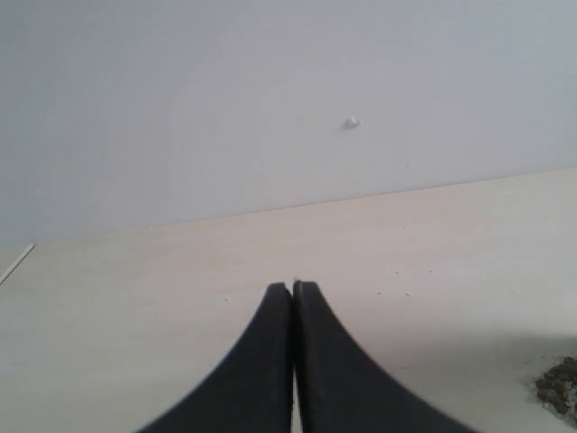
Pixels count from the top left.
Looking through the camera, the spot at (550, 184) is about 67.6 cm away.
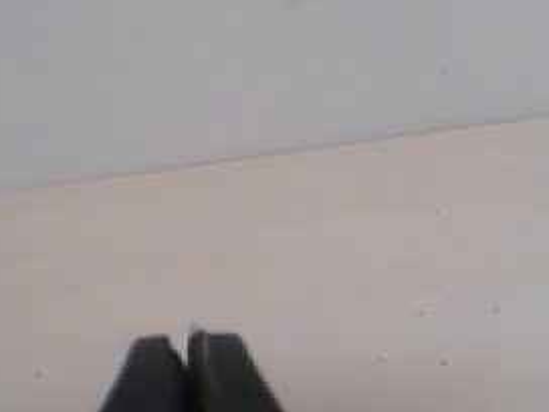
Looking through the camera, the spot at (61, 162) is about 69.7 cm away.
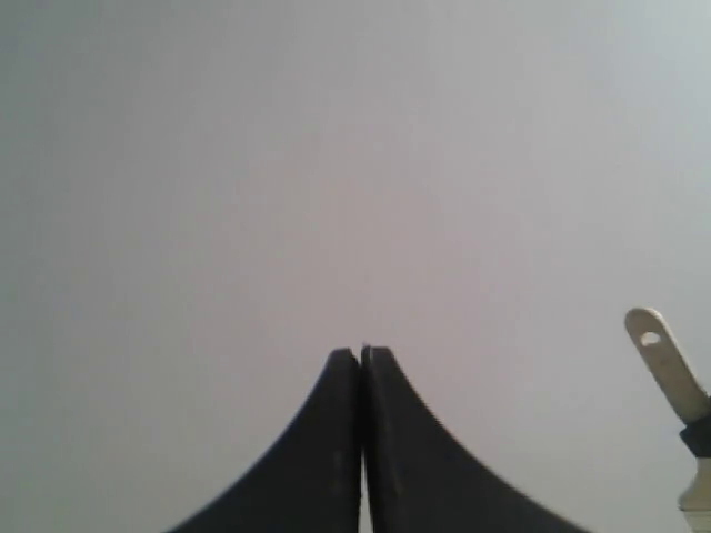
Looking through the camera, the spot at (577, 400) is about 68.3 cm away.
